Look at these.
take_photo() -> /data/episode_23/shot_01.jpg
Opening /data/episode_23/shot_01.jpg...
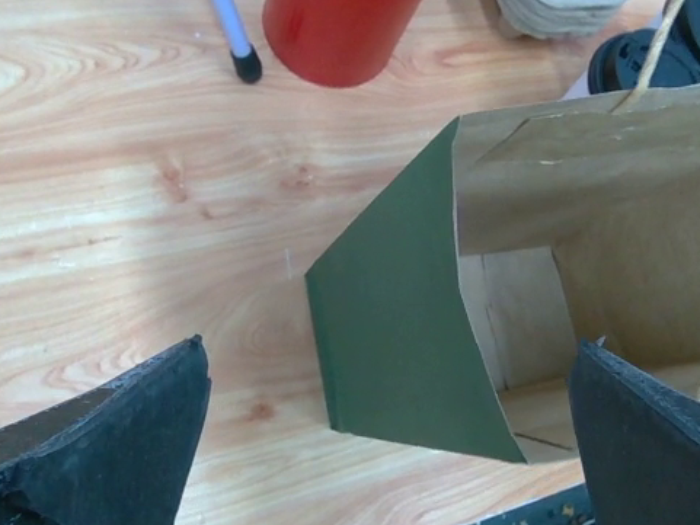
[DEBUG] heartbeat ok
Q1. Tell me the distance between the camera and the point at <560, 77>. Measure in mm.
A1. 555 mm

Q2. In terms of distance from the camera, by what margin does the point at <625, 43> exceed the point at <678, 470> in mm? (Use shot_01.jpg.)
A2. 332 mm

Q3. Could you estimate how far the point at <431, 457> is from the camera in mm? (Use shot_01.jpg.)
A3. 445 mm

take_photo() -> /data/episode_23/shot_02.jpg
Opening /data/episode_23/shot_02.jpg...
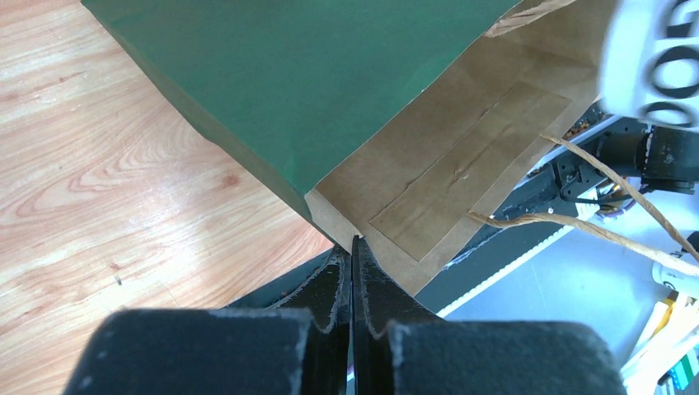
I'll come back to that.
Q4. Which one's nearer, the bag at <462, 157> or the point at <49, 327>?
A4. the bag at <462, 157>

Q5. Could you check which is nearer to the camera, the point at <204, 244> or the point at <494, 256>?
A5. the point at <204, 244>

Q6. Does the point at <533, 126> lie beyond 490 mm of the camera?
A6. nope

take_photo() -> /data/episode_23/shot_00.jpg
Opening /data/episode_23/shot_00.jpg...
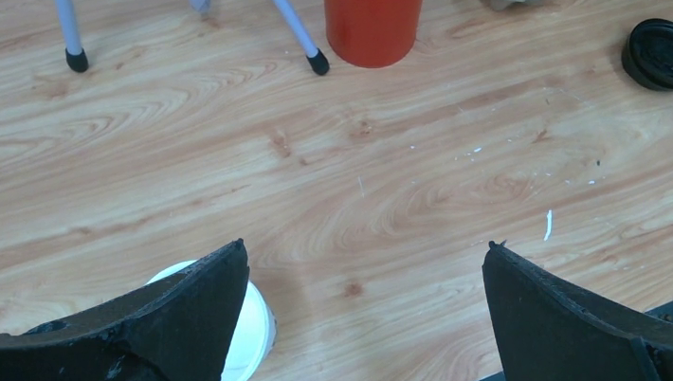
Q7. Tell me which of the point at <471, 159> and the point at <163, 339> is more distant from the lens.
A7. the point at <471, 159>

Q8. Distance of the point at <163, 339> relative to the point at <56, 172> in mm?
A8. 438 mm

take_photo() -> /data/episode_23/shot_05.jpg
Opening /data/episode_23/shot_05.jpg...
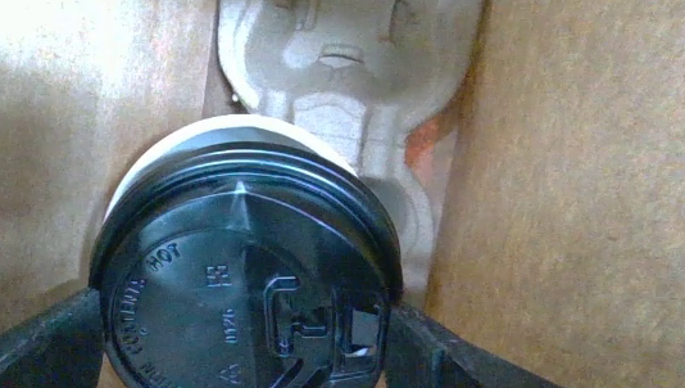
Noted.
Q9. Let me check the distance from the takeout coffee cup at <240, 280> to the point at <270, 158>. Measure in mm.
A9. 31 mm

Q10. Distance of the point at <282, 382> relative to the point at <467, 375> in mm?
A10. 68 mm

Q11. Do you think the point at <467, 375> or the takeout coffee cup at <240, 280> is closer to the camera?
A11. the point at <467, 375>

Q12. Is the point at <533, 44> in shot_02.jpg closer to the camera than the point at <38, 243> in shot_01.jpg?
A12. yep

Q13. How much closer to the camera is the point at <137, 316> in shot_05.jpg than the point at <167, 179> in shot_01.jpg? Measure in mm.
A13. 313 mm

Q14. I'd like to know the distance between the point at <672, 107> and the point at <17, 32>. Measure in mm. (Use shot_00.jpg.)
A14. 759 mm

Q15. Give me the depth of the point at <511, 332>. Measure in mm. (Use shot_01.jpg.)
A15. 481 mm

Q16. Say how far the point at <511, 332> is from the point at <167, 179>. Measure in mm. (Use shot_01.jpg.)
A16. 277 mm

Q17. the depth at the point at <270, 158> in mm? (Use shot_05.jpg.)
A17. 132 mm

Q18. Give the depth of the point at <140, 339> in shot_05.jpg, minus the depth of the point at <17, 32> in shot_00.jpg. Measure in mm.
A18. -367 mm

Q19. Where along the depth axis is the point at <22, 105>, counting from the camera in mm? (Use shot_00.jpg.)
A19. 472 mm

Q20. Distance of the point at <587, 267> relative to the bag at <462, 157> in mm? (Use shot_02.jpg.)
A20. 490 mm

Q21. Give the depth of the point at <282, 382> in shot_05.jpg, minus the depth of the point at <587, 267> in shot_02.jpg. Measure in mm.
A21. -424 mm

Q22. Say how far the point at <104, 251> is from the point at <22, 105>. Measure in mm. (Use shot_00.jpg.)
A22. 198 mm

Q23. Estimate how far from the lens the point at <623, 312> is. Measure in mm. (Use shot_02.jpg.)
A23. 619 mm

